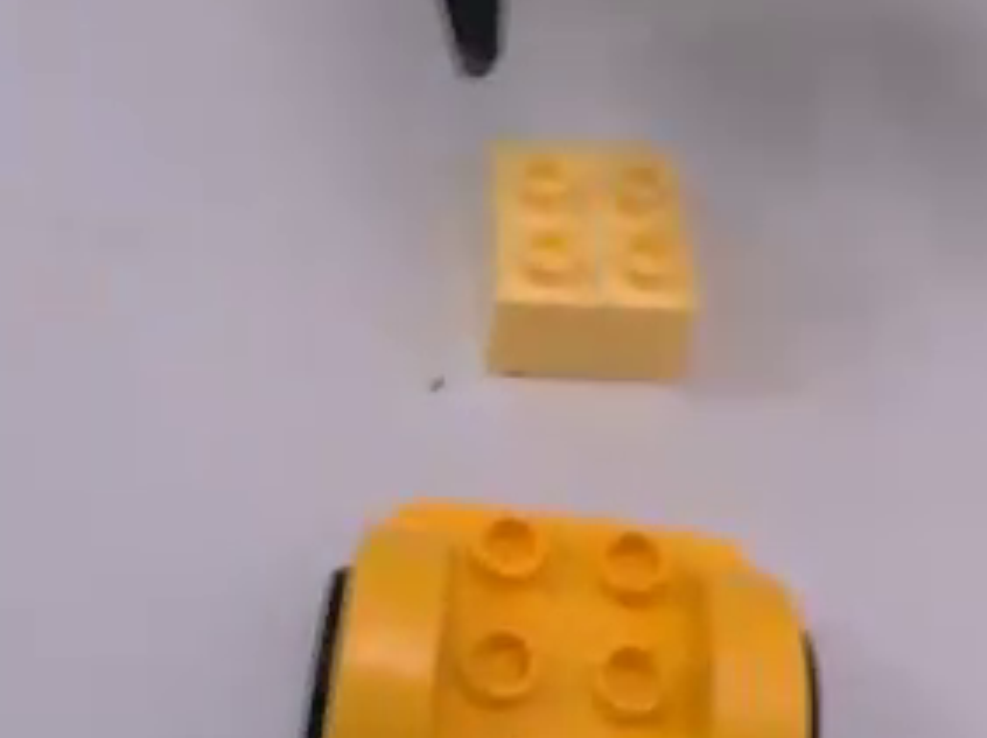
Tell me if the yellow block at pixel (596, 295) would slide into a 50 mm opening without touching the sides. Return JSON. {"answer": true}
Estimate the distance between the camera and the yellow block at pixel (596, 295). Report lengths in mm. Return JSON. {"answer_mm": 215}
